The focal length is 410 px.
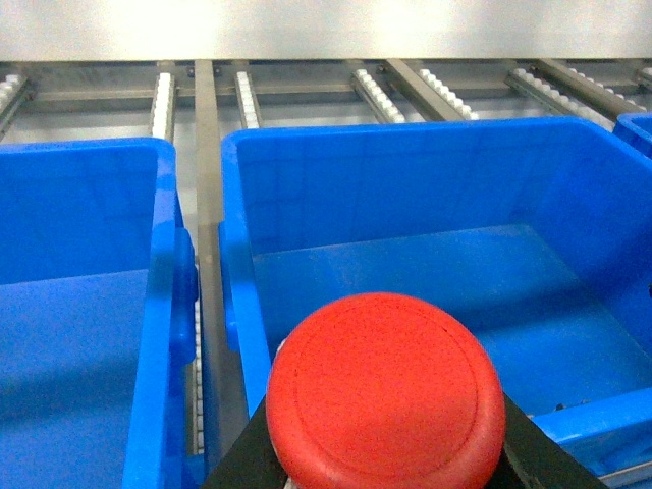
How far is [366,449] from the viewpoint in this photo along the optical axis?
60 millimetres

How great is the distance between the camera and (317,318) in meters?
0.074

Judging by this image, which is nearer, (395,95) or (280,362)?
(280,362)

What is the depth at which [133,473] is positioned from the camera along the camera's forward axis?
0.174m

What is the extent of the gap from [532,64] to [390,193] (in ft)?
2.864

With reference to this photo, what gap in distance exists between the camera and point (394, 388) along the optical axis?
2.59 inches

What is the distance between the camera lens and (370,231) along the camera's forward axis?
1.687 ft

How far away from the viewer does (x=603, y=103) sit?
3.082ft

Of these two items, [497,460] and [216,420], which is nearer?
[497,460]

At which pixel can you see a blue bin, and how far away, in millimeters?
(428, 245), 535 millimeters

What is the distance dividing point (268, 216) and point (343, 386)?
15.75 inches

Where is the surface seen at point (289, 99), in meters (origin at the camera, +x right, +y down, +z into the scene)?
(-0.114, -0.371, 0.979)

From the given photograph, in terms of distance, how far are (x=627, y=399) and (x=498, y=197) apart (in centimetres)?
35.3

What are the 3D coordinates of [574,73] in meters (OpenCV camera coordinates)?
(0.586, -0.452, 1.020)

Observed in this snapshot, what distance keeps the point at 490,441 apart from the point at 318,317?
3.4 cm

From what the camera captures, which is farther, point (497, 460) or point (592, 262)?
point (592, 262)

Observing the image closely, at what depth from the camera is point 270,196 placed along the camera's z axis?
43.5 cm

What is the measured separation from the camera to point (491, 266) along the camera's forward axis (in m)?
0.521
